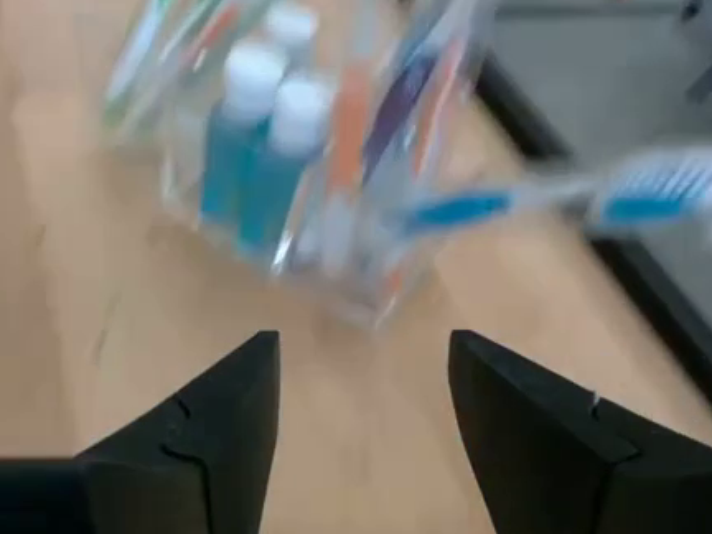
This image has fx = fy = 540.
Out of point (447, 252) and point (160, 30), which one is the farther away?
point (447, 252)
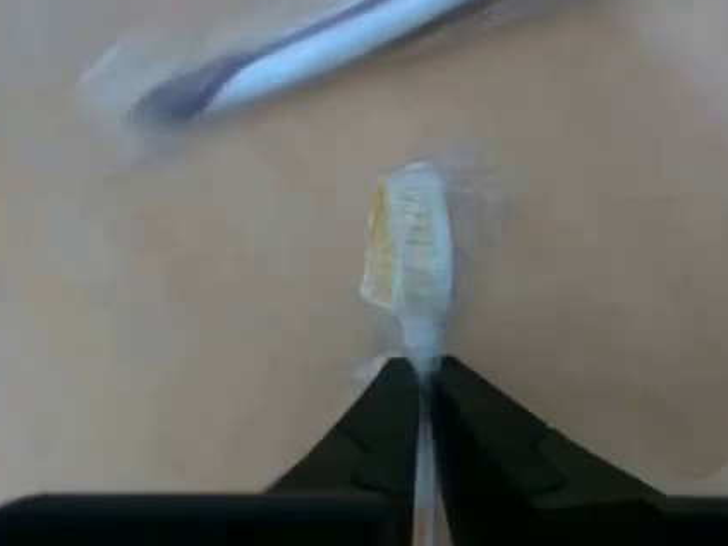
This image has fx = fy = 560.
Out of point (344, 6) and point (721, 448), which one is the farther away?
point (344, 6)
